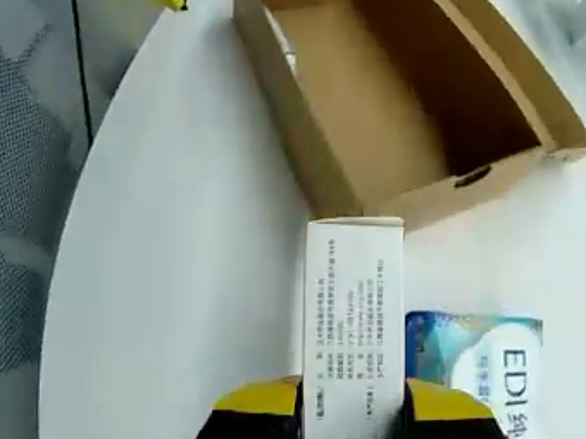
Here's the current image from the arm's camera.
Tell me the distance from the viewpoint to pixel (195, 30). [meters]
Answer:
Around 0.342 meters
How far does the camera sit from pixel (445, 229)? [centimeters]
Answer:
Around 27.5 centimeters
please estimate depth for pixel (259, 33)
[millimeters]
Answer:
Around 269 millimeters
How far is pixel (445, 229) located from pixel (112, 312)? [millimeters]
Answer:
Around 262 millimeters
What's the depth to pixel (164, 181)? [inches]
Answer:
Around 10.8 inches
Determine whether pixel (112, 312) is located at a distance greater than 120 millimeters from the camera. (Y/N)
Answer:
Y
